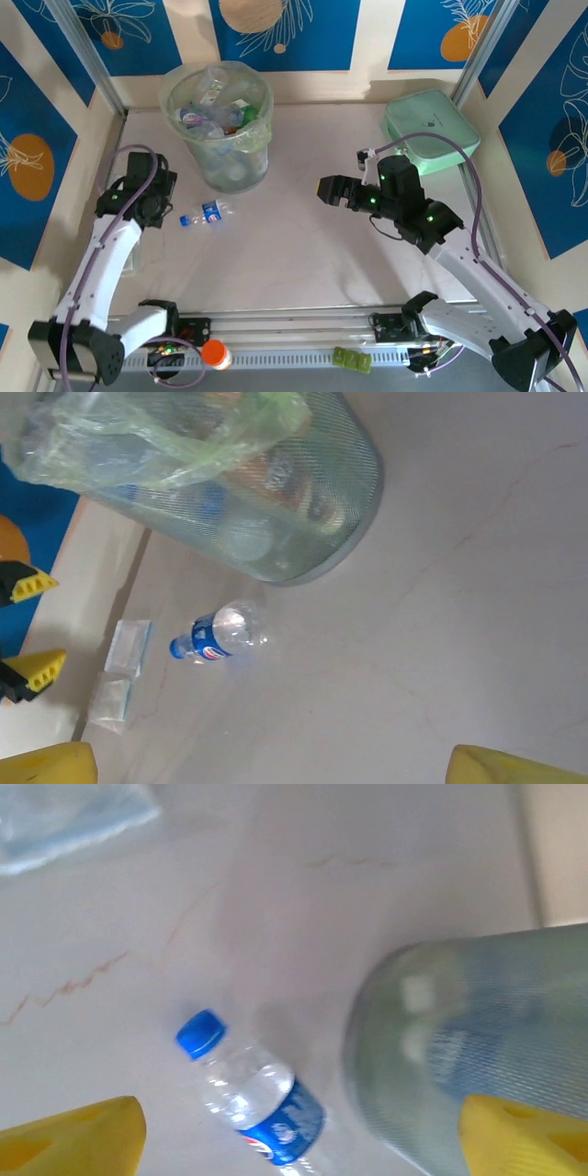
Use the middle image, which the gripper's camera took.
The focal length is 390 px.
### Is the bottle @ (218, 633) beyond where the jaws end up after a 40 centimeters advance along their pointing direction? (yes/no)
no

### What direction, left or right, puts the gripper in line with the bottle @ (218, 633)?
left

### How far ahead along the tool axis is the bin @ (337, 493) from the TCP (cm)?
32

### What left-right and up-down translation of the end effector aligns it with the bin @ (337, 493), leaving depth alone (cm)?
6 right, 1 up

